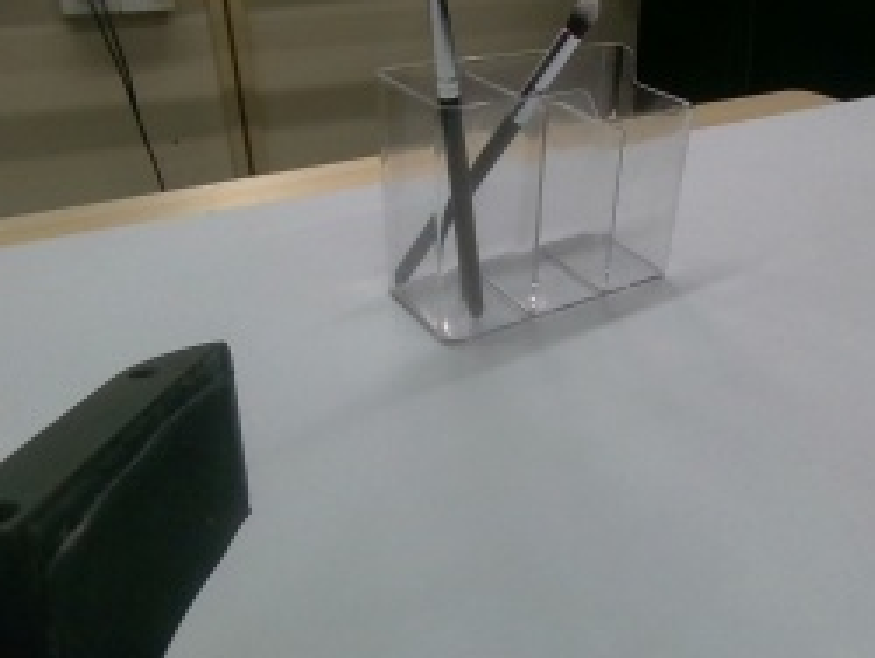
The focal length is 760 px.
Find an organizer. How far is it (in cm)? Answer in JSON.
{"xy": [575, 190], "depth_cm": 31.2}
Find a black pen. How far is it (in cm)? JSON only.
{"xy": [586, 8], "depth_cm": 26.1}
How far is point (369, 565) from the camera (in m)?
0.220
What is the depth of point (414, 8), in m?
1.561
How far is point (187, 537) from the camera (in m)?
0.076
